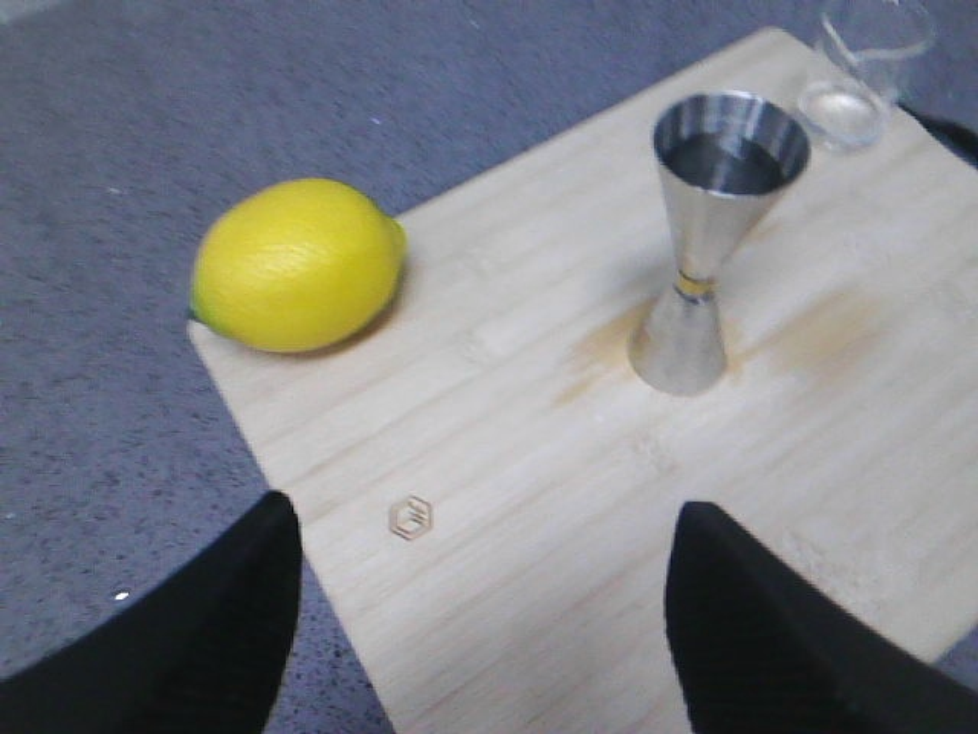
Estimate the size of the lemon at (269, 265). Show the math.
Physical span: about 8.1 cm
Edges: (194, 265), (401, 265)
Apparent span = 401 - 194 = 207 px
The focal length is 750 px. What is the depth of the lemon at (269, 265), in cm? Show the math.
Distance = focal length * physical span / apparent span = 750 * 8.1 / 207 = 29.3 cm
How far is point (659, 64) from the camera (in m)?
0.47
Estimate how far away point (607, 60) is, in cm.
47.4
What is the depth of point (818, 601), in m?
0.09
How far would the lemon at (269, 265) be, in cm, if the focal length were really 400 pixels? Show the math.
Distance = focal length * physical span / apparent span = 400 * 8.1 / 207 = 15.7 cm
